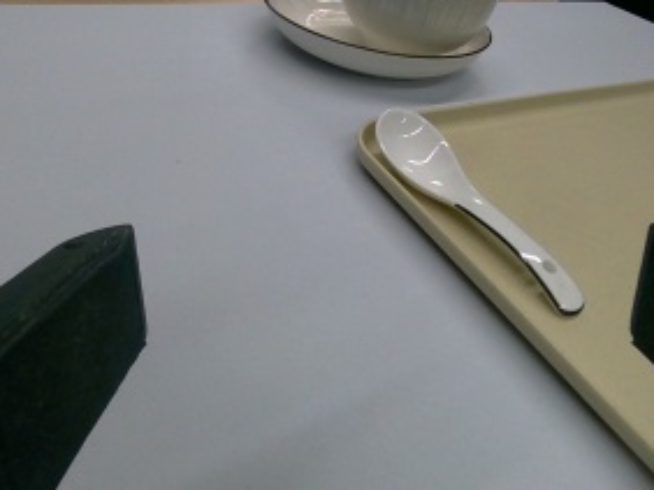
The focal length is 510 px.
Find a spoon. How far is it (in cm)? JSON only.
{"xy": [476, 200], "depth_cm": 24.0}
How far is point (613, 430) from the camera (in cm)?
16.5
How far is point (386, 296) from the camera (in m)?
0.201
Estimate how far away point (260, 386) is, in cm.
16.1
